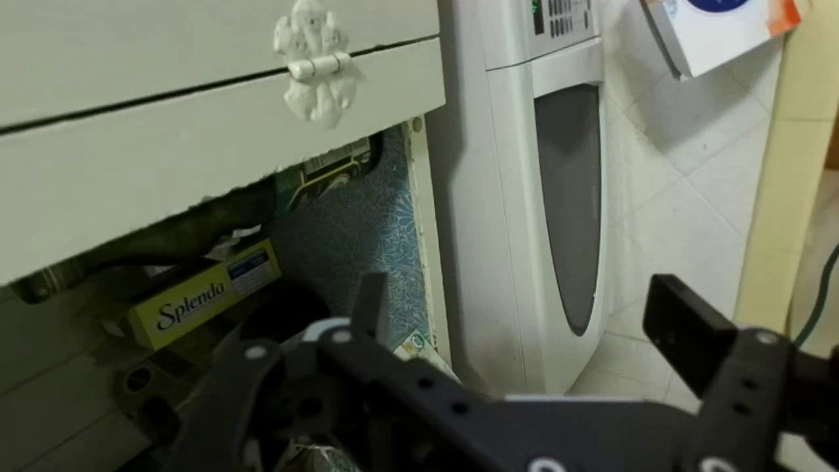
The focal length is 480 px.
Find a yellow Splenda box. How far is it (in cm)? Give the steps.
Pixel: (164, 316)
Edges: (133, 334), (274, 256)
Size in the image = √((274 - 133)² + (334 - 256)²) = 161 px
Physical size ≈ 15.1 cm
Depth = focal length × physical size / size in the image = 480 × 15.1 / 161 = 45.0 cm
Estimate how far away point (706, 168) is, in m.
0.586
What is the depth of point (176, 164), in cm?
19.6
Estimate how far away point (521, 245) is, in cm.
45.5
